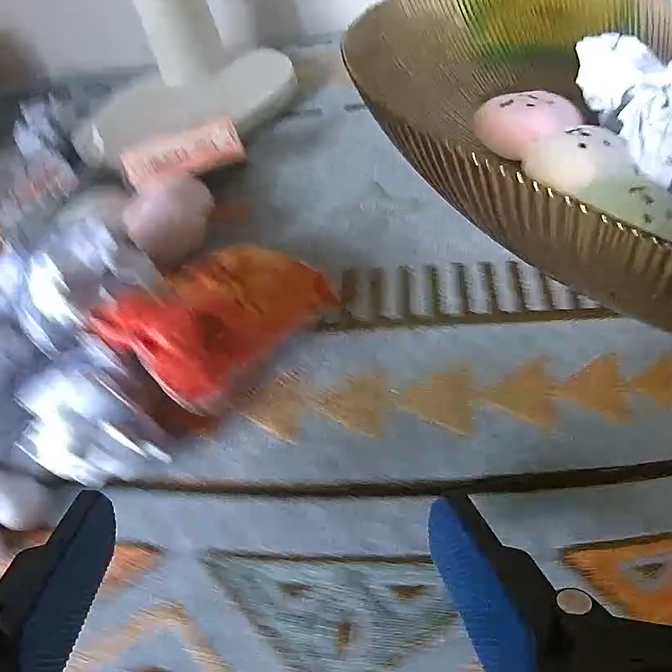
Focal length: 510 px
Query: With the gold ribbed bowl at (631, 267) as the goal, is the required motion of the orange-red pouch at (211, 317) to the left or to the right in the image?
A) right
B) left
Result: A
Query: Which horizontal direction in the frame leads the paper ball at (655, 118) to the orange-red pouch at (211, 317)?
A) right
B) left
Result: B
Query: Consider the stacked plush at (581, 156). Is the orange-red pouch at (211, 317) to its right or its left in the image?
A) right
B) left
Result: B
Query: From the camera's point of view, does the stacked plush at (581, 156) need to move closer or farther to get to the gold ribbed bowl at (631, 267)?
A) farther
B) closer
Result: B
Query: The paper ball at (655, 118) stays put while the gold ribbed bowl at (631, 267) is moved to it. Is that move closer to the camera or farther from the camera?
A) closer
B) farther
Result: B
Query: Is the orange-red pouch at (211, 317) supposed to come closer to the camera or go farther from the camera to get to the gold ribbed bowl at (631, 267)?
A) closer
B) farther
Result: A
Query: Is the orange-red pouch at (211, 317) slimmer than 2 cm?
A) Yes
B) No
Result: B
